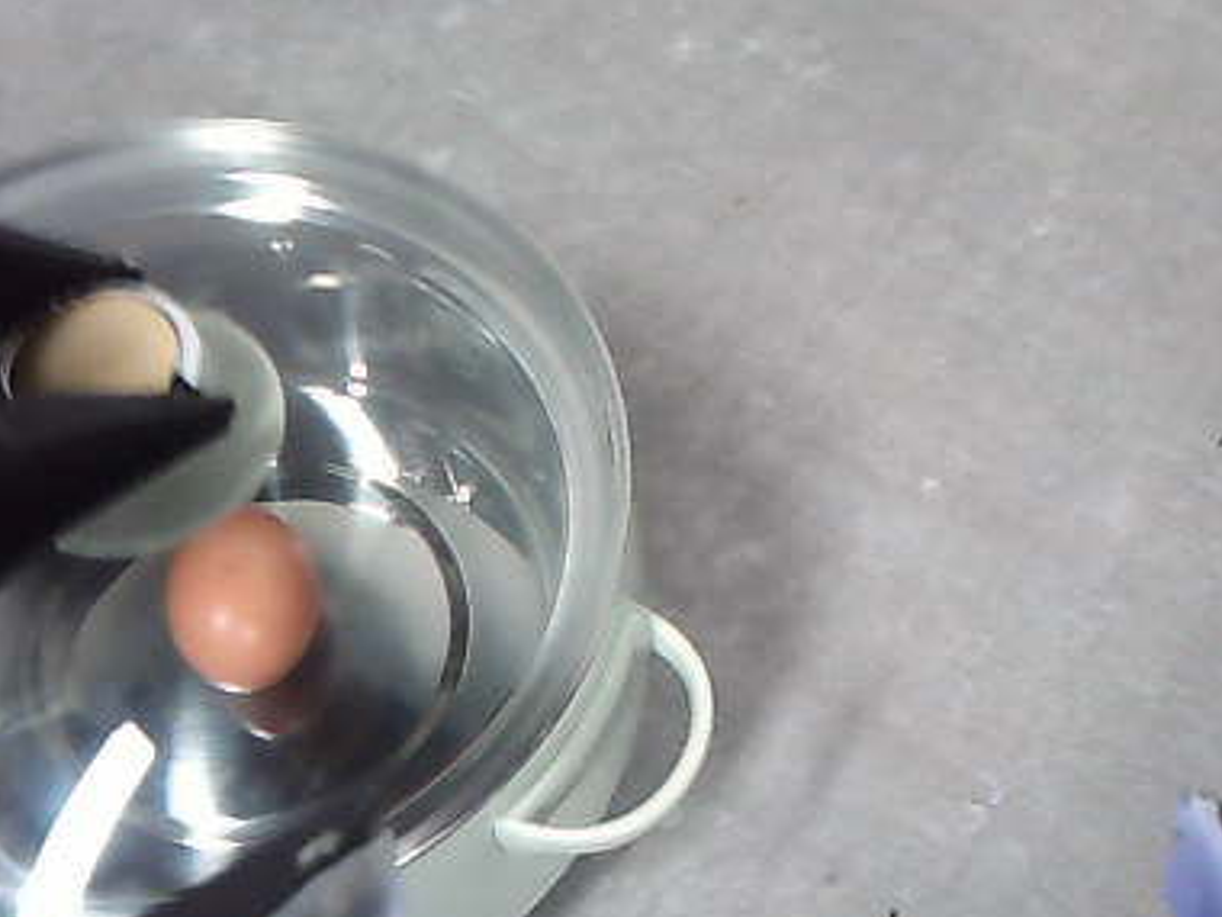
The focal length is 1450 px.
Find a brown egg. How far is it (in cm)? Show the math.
Pixel: (239, 583)
Opposite edges: (175, 638), (313, 569)
Size in pixels = √((313 - 175)² + (638 - 569)²) = 154 px
Real size ≈ 4.3 cm
Depth = focal length · real size / size in pixels = 1450 · 4.3 / 154 = 40.5 cm
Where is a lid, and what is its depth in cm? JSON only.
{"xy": [419, 374], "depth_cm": 45.0}
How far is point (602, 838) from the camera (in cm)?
36.5
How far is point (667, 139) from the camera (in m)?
0.625
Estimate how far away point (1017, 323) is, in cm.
59.8
